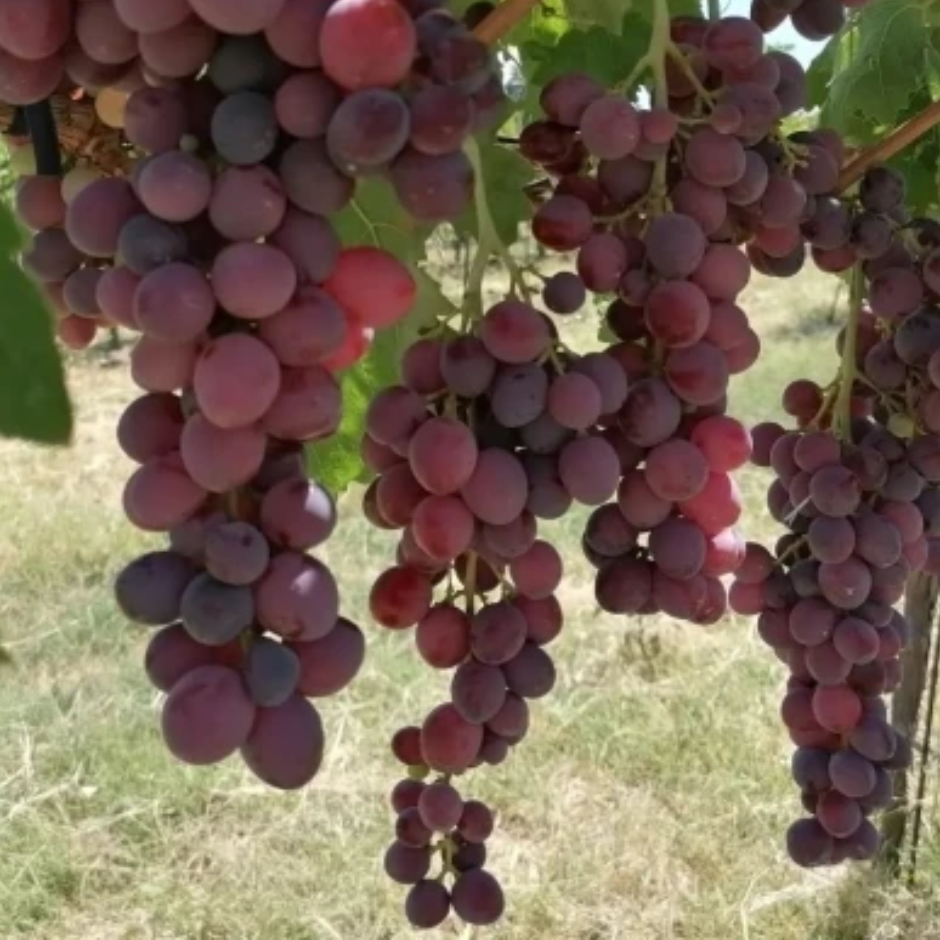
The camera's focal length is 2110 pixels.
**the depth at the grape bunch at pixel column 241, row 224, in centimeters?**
49.5

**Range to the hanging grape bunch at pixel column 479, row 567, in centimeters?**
66.4

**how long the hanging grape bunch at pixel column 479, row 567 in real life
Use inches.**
7.4

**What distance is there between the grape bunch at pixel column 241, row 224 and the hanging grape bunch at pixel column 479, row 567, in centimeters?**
20.6

